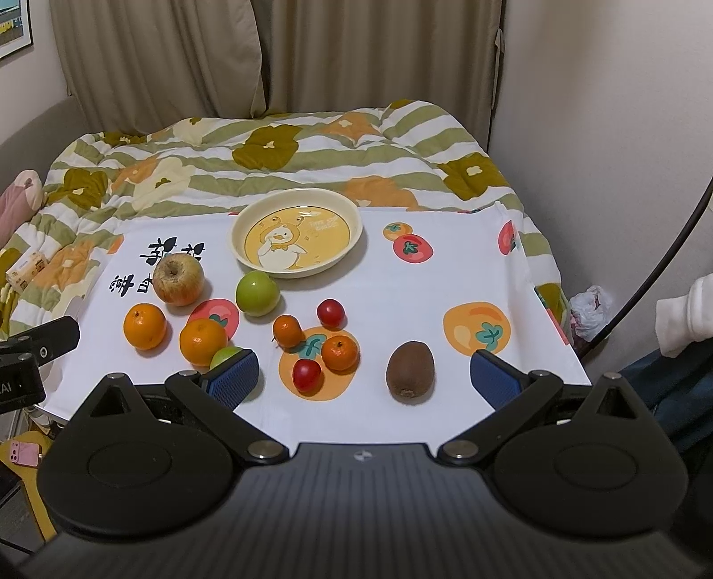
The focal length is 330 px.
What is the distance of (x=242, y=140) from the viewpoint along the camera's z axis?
3.769ft

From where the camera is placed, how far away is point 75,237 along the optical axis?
0.813 m

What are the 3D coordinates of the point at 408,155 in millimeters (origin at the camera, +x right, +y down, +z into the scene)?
(148, -363, 969)

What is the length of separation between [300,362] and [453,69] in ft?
4.741

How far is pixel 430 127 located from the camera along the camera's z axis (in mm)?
1103

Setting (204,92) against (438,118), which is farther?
(204,92)

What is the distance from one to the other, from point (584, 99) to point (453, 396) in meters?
0.931

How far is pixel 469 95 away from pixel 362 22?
59.8 centimetres

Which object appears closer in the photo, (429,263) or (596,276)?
(429,263)

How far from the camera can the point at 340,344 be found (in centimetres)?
34.5

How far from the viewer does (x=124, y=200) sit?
0.924m

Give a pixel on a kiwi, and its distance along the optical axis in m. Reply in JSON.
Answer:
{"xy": [410, 368], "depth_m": 0.320}

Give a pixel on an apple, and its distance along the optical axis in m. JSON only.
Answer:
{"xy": [178, 279], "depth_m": 0.375}

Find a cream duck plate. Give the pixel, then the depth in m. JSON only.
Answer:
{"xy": [352, 209], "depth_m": 0.503}

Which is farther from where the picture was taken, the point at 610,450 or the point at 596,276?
the point at 596,276

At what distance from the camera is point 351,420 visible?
0.313m

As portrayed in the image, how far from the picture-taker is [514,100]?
1124 mm

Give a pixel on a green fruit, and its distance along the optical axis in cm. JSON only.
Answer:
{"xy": [257, 294], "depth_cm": 37.6}

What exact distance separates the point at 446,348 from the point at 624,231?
2.172 ft

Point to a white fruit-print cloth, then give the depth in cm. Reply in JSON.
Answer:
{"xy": [401, 303], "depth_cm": 41.9}

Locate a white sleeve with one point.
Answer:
(686,312)

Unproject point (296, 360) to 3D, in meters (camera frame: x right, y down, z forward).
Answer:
(-0.073, 0.097, 0.362)

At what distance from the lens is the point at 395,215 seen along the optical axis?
547 mm
